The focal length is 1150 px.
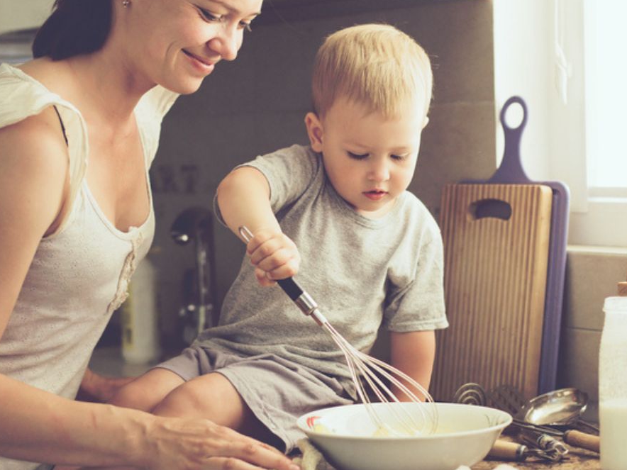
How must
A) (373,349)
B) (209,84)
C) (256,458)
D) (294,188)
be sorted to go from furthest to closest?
(209,84) > (373,349) > (294,188) > (256,458)

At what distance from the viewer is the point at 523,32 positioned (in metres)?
1.66

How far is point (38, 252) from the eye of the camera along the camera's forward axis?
1174mm

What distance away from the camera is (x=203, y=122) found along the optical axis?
7.13ft

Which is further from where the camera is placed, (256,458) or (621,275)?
(621,275)

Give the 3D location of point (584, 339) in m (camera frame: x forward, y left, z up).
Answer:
(1.54, -0.37, -0.14)

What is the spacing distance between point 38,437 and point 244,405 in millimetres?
275

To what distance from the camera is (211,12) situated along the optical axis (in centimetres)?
124

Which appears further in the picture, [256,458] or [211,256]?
[211,256]

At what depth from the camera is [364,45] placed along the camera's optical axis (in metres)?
1.38

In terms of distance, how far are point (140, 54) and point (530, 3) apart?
659mm

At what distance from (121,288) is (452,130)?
60 centimetres

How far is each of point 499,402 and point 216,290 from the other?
2.35 ft

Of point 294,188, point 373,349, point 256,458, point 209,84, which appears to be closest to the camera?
point 256,458

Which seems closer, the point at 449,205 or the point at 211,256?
the point at 449,205

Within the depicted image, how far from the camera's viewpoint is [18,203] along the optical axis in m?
1.09

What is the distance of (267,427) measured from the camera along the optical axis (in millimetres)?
1339

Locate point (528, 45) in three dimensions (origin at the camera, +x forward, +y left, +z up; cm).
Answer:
(166, -31, 28)

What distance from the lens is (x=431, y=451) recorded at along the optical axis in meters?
1.14

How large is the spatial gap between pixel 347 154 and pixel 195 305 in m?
0.75

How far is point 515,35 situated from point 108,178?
2.19 ft

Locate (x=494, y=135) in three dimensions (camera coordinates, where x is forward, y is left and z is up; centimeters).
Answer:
(162, -26, 14)

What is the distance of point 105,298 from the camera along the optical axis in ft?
4.15
